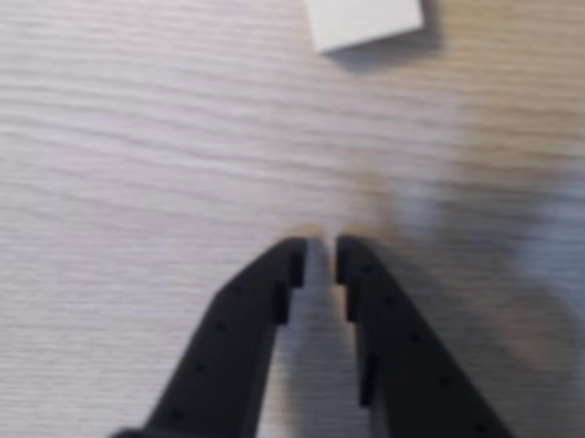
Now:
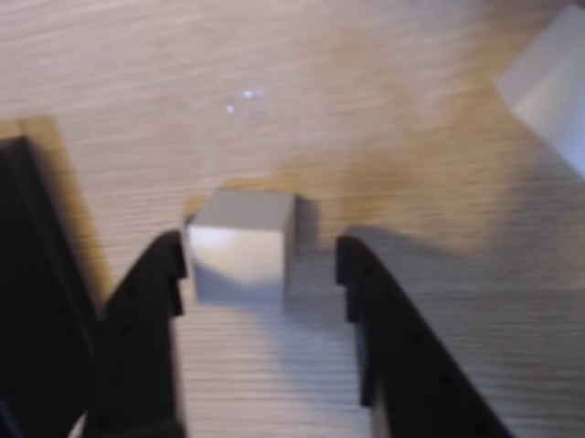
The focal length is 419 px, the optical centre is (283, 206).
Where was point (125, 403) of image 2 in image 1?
on the gripper
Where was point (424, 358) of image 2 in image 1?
on the gripper
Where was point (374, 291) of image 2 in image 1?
on the gripper
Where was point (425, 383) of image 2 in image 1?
on the gripper
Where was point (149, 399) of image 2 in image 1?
on the gripper
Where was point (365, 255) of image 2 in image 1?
on the gripper
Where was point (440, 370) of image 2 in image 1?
on the gripper
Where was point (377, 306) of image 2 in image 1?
on the gripper
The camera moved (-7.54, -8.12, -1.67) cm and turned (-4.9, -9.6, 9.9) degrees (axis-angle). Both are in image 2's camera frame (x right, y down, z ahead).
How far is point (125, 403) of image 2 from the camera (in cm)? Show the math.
Match in image 1: it moves with the camera, so can't triangulate
Depth ≈ 6.7 cm
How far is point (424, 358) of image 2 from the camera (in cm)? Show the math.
Match in image 1: it moves with the camera, so can't triangulate
Depth ≈ 7.8 cm
